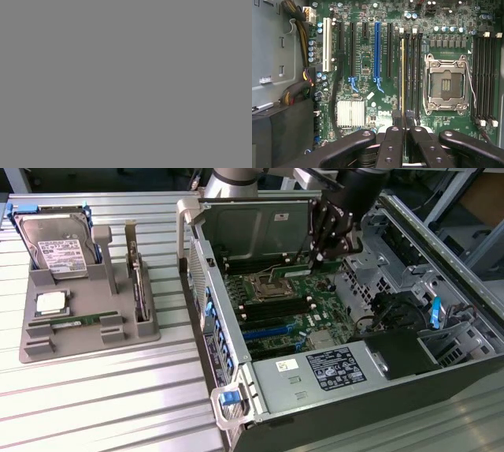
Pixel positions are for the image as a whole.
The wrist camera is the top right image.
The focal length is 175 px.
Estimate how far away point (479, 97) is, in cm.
28.9
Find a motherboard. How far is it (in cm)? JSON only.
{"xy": [366, 57], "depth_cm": 29.1}
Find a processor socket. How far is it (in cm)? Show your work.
Pixel: (446, 84)
Opposite edges: (445, 110), (446, 60)
Size in pixels = √((446 - 445)² + (110 - 60)²) = 50 px
Physical size ≈ 8.3 cm
Depth = focal length × physical size / size in pixels = 175 × 8.3 / 50 = 29.1 cm
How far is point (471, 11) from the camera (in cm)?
29.0
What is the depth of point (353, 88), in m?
0.28
